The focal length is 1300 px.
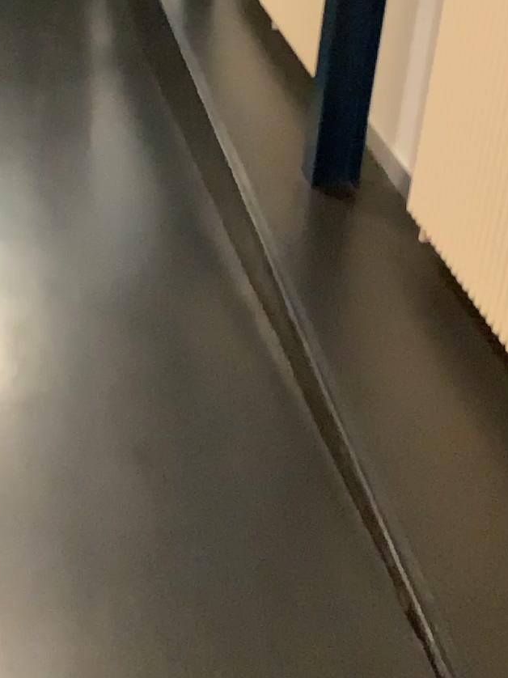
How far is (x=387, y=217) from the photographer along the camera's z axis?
12.9 feet

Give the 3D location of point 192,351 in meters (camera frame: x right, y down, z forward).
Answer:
(-0.16, 0.03, 3.34)

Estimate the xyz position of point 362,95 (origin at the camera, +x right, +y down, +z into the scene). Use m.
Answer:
(0.33, -0.74, 3.99)

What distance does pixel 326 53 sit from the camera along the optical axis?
157 inches

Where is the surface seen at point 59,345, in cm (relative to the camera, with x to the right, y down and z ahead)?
(-50, 2, 329)

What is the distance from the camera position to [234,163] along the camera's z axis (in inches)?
170

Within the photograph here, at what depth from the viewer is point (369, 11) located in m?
3.91

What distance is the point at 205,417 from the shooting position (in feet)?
9.84

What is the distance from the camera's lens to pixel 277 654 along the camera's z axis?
222 cm

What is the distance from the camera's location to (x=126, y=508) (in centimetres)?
261

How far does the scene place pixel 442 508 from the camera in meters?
2.57

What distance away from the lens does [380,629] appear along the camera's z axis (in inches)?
90.6
